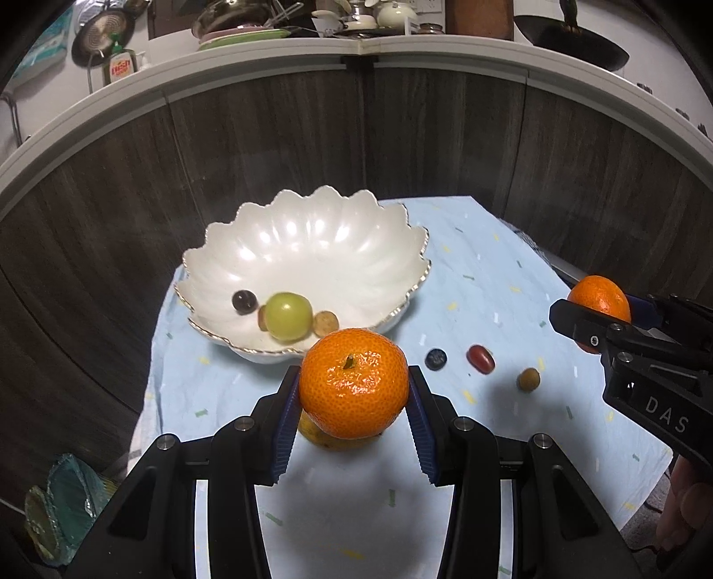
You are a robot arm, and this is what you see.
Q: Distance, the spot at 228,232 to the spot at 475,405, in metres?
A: 0.361
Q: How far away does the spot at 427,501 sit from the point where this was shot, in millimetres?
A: 166
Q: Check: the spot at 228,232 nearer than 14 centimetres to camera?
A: no
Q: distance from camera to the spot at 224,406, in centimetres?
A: 22.7
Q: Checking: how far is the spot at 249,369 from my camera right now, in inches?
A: 10.1
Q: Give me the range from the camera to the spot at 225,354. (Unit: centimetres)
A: 26.6
